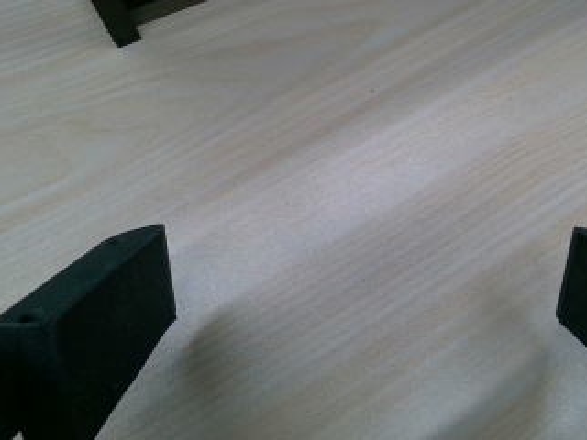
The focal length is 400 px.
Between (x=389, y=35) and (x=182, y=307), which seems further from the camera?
(x=389, y=35)

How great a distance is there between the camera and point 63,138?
199 mm

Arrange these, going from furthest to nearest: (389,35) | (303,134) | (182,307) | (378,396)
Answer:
(389,35) → (303,134) → (182,307) → (378,396)

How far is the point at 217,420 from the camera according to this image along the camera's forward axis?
5.15 inches

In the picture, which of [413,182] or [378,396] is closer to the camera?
[378,396]

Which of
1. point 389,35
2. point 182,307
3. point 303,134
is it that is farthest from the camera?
point 389,35

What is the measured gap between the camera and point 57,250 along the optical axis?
6.64 inches

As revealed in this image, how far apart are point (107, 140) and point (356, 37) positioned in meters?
0.138

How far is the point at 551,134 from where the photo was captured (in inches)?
6.77

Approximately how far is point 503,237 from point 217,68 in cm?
16.2

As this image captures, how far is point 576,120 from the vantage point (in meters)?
0.175

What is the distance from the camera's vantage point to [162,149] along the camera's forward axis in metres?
0.190

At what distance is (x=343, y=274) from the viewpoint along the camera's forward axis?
151 mm

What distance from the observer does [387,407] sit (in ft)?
0.416

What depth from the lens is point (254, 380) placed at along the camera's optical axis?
13.6 centimetres

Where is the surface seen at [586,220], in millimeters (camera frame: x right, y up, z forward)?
(118, 0, 150)

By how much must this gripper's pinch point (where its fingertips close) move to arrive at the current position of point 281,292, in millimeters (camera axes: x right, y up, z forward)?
(-24, -19, 38)

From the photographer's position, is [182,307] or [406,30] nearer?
[182,307]

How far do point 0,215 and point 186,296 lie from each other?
9.3 cm

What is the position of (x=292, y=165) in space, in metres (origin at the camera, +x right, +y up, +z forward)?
(0.000, 0.024, 0.178)

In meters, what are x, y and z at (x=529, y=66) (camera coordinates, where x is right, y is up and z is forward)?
(0.121, 0.079, 0.194)

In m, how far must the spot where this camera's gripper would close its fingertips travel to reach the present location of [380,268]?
0.042

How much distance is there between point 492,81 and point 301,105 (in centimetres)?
9.7

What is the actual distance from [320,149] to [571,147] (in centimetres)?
11.3

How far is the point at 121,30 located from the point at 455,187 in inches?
7.70

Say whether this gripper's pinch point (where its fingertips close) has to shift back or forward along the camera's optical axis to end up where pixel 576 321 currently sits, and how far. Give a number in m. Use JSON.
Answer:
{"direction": "back", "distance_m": 0.024}

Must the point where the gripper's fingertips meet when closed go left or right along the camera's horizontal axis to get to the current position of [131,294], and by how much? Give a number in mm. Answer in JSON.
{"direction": "left", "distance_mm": 52}
